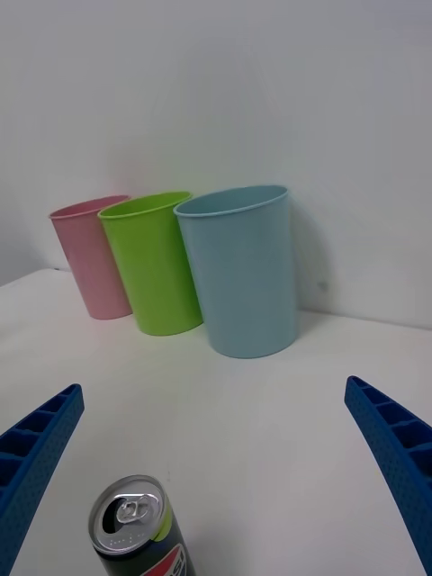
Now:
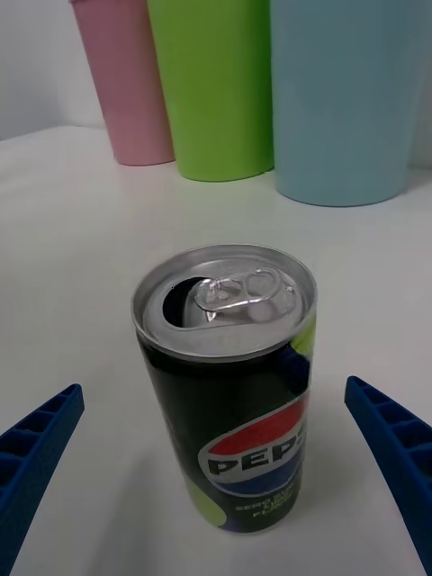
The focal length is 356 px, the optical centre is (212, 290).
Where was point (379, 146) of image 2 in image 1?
[266, 318]
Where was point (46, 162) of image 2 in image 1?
[30, 317]
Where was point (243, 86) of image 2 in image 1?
[174, 274]
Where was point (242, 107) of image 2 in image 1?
[175, 286]
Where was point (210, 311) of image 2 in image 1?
[124, 521]
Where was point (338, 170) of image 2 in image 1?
[243, 335]
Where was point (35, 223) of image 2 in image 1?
[26, 391]
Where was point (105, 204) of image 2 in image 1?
[80, 367]
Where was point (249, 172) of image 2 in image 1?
[189, 326]
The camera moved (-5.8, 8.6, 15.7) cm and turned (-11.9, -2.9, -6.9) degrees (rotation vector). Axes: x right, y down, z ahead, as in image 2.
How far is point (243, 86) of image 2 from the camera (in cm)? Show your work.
Same point in image 1: (174, 274)
Lens distortion: small
Corrected for the turn = (174, 274) rotated by (11.9, 2.9, 6.9) degrees = (198, 195)
Parallax in y = 195 - 86 = 109 px
Pixels from centre = 195 - 290 = -95 px
Depth = (focal length · move down - pixels from centre · move ahead) / parallax = (356 · 8.6 - (-95) · 15.7) / 109 = (3061.6 - (-1491.5)) / 109 = 4553.1 / 109 = 41.8 cm
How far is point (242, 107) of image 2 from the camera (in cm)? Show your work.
Same point in image 1: (175, 286)
Lens distortion: small
Corrected for the turn = (175, 286) rotated by (11.9, 2.9, 6.9) degrees = (198, 208)
Parallax in y = 208 - 107 = 101 px
Pixels from centre = 208 - 290 = -82 px
Depth = (focal length · move down - pixels from centre · move ahead) / parallax = (356 · 8.6 - (-82) · 15.7) / 101 = (3061.6 - (-1287.4)) / 101 = 4349 / 101 = 43.1 cm
